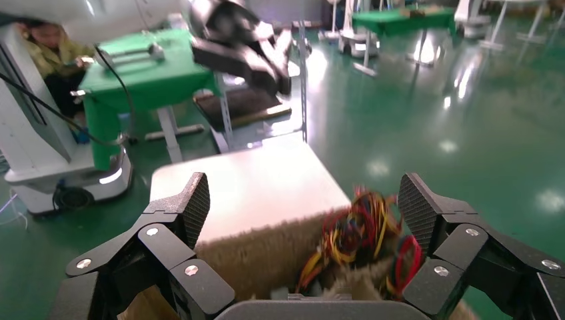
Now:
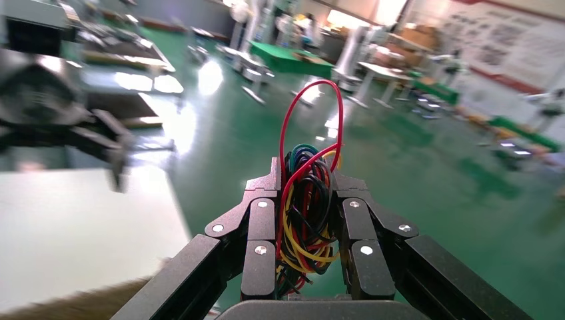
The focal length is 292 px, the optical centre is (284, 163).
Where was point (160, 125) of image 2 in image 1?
[289, 110]
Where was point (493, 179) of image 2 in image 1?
out of view
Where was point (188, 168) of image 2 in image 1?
[316, 149]
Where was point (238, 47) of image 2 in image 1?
[339, 27]
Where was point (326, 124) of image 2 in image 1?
[454, 81]
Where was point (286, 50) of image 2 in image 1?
[393, 11]
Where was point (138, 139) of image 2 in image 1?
[273, 127]
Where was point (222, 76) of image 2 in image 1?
[327, 61]
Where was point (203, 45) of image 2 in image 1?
[304, 37]
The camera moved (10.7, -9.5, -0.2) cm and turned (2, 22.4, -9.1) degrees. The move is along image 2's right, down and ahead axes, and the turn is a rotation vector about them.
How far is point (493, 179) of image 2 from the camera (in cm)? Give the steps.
Match in image 1: out of view, so can't triangulate
Depth by eye: about 431.7 cm
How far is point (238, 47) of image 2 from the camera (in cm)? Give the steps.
Match in image 1: (339, 27)
Lens distortion: small
Corrected for the turn = (339, 27) rotated by (-2, -22.4, 9.1) degrees = (244, 42)
Disparity in x = 244 - 238 = 6 px, too small to triangulate
Depth by eye: about 611.5 cm
